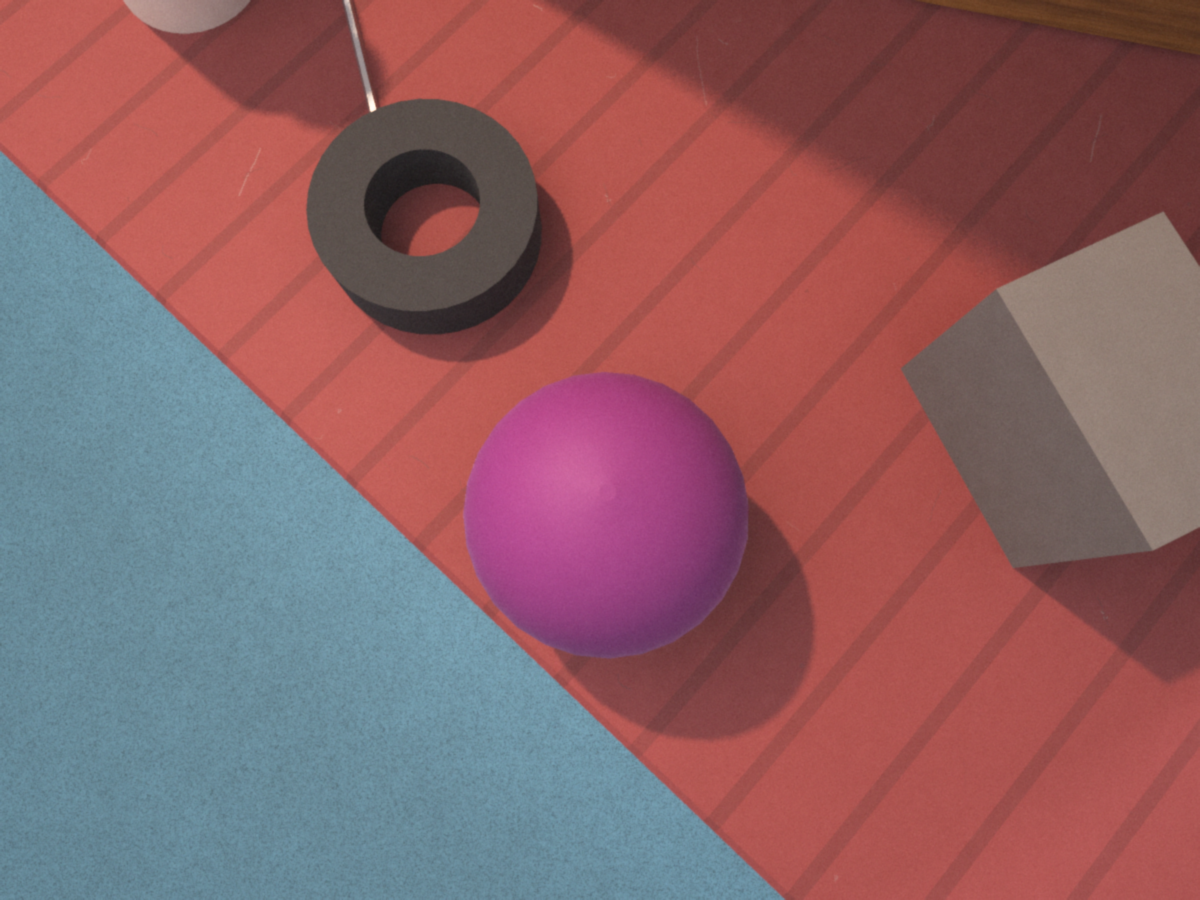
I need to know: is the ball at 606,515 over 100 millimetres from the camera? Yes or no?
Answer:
Yes
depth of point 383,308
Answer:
226 millimetres
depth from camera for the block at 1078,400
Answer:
178 millimetres
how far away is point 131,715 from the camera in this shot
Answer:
1055 millimetres
